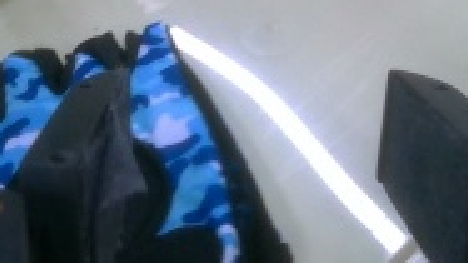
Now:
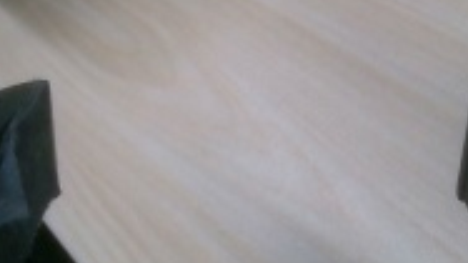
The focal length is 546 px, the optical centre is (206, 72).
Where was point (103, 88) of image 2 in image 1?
out of view
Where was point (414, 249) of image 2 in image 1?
out of view
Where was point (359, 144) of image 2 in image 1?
out of view
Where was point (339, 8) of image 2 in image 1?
out of view
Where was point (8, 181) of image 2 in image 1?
on the gripper
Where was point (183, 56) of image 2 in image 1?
out of view
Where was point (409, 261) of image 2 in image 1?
out of view
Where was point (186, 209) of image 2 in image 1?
out of view
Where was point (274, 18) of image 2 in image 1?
out of view
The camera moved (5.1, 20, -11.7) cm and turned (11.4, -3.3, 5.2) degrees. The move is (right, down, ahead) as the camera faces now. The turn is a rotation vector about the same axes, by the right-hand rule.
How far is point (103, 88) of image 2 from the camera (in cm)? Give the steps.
Same point in image 1: out of view, so can't triangulate
Depth ≈ 20.3 cm
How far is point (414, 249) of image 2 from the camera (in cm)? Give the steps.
Same point in image 1: out of view, so can't triangulate
Depth ≈ 14.2 cm
